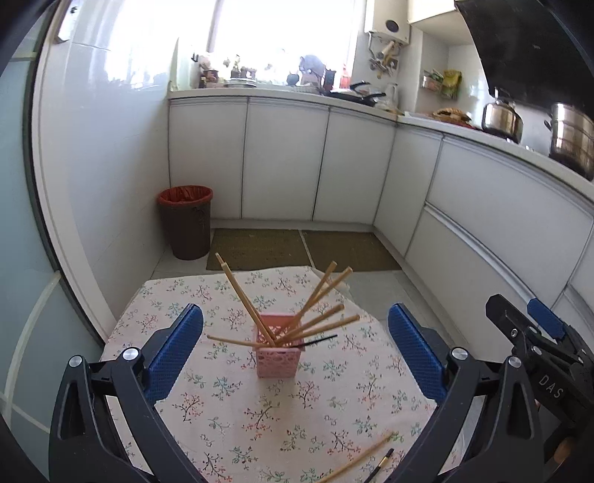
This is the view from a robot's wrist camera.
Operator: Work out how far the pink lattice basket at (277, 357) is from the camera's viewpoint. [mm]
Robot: The camera is 321 mm from the pink lattice basket at (277, 357).
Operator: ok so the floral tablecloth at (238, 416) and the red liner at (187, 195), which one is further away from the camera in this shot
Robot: The red liner lies farther out.
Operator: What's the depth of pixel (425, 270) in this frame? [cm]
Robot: Somewhere near 91.9 cm.
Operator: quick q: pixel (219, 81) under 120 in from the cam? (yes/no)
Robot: yes
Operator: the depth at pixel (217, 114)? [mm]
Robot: Looks like 924 mm.
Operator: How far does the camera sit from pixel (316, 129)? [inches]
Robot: Somewhere near 41.1 in.
